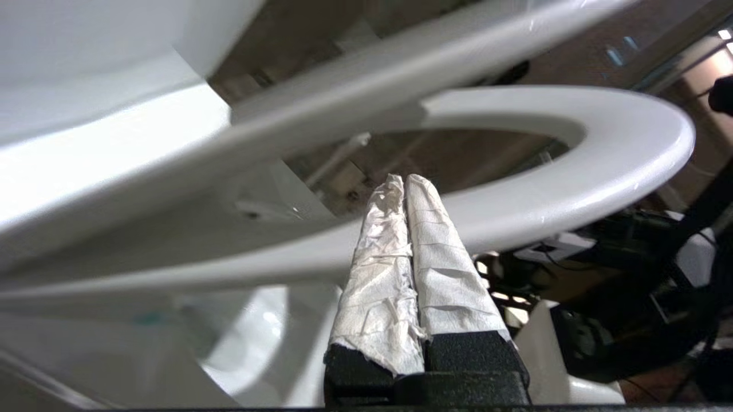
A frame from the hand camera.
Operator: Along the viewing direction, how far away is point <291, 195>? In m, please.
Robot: 0.571 m
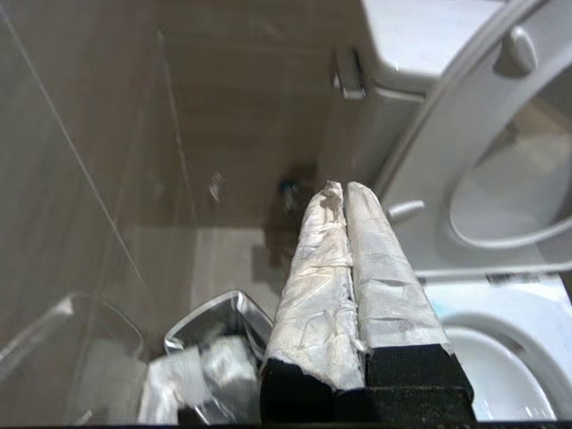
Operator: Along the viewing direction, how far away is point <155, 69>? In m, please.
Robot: 0.615 m
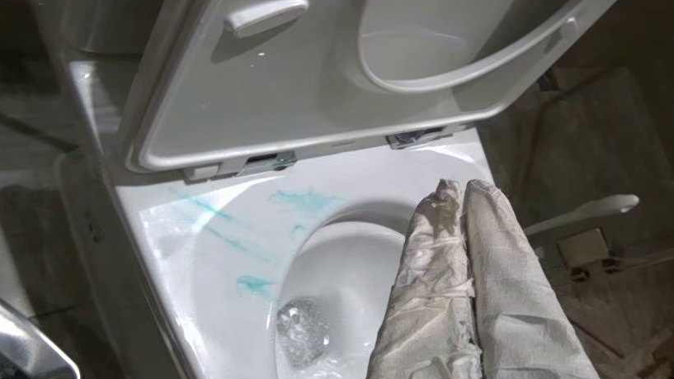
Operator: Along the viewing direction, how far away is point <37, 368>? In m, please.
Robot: 0.456 m
